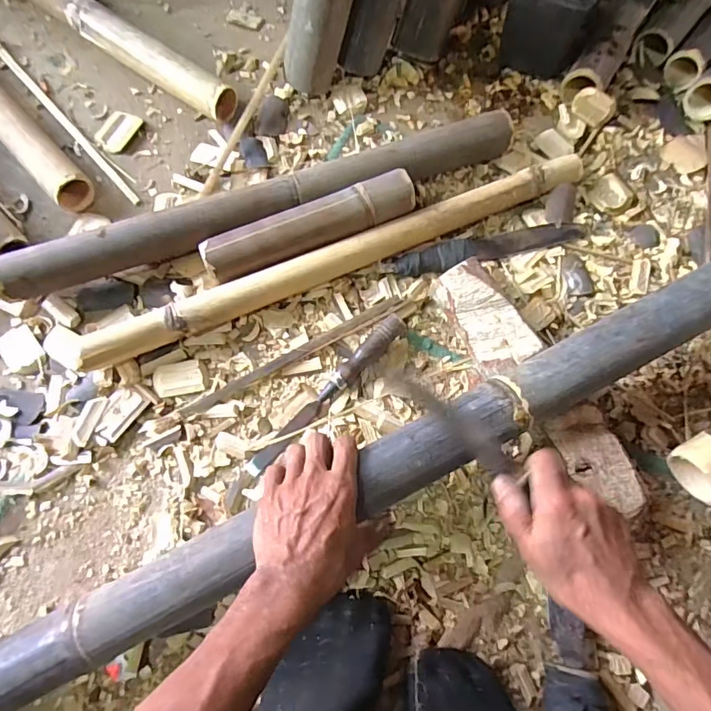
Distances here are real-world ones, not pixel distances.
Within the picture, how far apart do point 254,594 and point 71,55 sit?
0.794 metres

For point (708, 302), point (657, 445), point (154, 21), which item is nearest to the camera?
point (708, 302)

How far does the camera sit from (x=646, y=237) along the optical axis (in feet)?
2.068

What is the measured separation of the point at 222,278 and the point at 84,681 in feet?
1.423

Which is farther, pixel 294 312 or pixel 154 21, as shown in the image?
pixel 154 21

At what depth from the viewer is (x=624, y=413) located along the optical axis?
0.557 meters

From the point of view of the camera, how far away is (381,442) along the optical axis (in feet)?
1.528

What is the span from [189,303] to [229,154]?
0.240 m

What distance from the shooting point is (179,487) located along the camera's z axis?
521 millimetres

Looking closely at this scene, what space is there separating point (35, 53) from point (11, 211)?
0.280 m

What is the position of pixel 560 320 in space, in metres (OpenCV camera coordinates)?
(0.253, -0.043, 0.590)

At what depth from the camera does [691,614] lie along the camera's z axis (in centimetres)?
49.9

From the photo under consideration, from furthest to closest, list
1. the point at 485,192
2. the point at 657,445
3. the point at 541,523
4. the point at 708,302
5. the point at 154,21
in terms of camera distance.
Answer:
1. the point at 154,21
2. the point at 485,192
3. the point at 657,445
4. the point at 708,302
5. the point at 541,523

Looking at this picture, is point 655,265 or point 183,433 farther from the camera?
point 655,265

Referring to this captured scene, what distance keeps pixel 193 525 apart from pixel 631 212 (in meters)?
0.673

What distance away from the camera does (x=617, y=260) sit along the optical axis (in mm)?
618

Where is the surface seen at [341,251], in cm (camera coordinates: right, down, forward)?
(-1.6, -12.4, 56.8)

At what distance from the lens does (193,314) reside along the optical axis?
538 mm

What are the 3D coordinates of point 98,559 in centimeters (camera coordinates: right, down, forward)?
(-27.1, 21.4, 50.2)

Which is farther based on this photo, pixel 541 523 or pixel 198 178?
pixel 198 178

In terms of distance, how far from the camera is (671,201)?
0.655 metres

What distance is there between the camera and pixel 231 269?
0.559 meters

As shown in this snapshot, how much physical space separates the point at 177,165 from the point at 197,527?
48.1 centimetres
